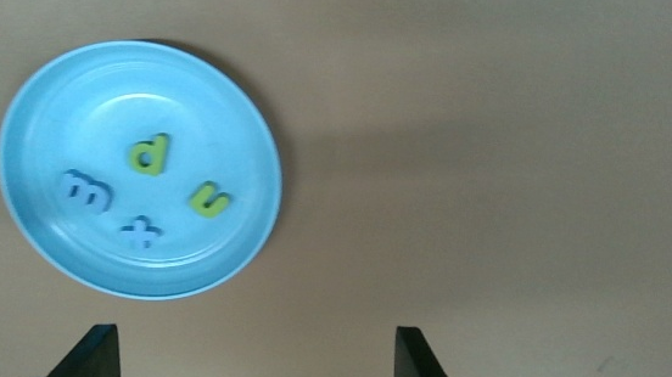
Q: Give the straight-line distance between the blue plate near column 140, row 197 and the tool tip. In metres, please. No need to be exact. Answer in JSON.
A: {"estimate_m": 0.23}
